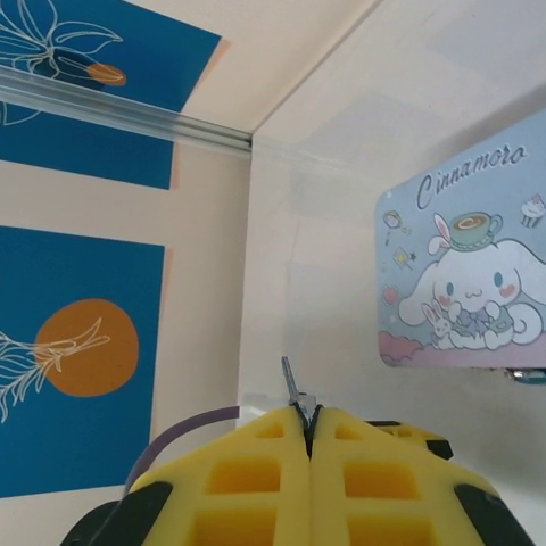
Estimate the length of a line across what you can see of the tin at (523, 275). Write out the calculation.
Actual size ≈ 12.9 cm
Endpoints: (523, 121), (523, 367)
Apparent size = 367 - 121 = 246 px
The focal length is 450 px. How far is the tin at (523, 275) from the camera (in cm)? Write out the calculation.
Distance from the camera = focal length × actual size / apparent size = 450 × 12.9 / 246 = 23.6 cm
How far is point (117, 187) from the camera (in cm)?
80.0
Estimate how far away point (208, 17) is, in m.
0.587
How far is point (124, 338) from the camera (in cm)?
77.1
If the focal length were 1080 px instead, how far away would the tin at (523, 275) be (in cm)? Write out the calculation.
Distance from the camera = focal length × actual size / apparent size = 1080 × 12.9 / 246 = 56.6 cm
